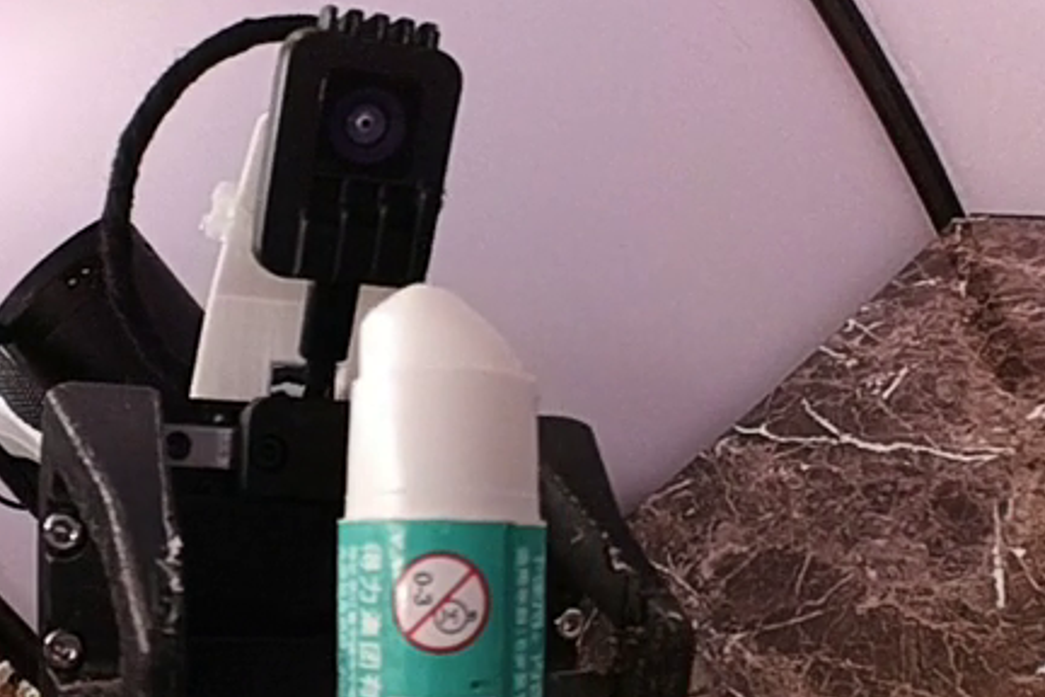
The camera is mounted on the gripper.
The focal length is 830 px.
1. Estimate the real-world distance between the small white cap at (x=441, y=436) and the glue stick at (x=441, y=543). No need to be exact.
1cm
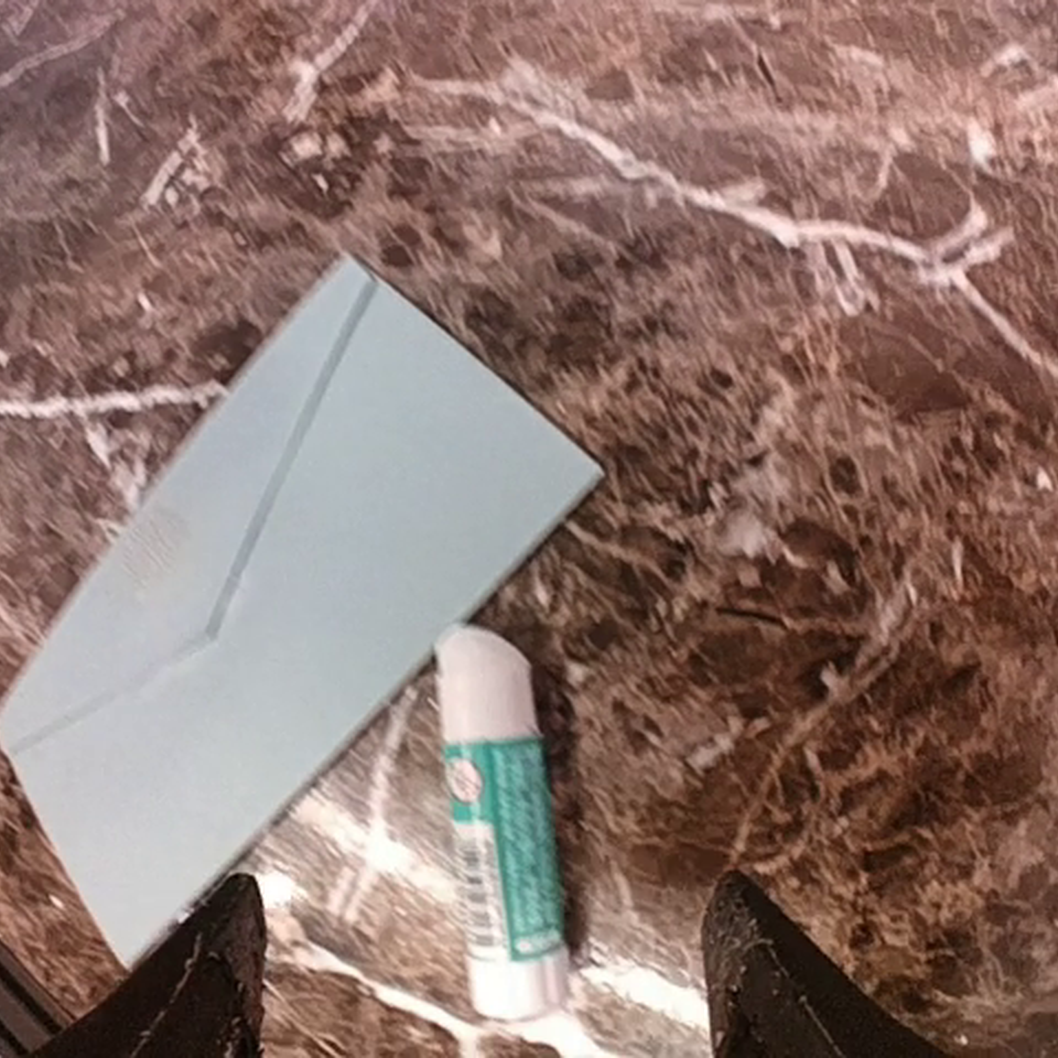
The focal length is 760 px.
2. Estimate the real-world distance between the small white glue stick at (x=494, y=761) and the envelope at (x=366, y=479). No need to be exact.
9cm
